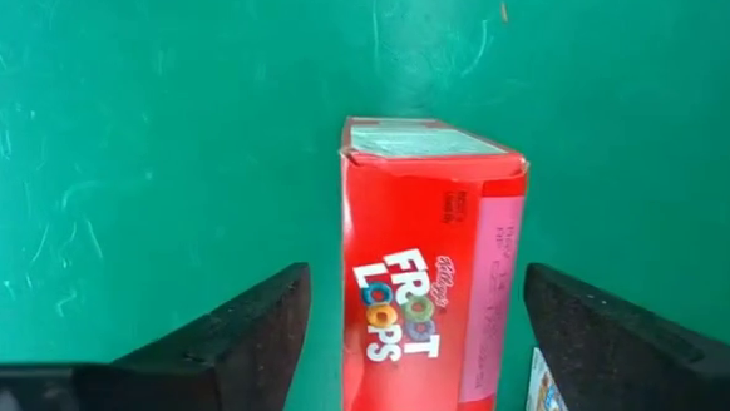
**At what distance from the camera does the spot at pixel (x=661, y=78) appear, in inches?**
8.2 inches

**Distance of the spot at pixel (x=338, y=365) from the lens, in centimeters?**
24.2 centimeters

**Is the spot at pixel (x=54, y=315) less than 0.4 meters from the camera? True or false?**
True

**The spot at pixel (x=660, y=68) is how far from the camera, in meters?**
0.207 meters

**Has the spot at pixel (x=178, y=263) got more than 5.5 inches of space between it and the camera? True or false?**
True

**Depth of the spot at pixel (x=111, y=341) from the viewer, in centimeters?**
22.9 centimeters

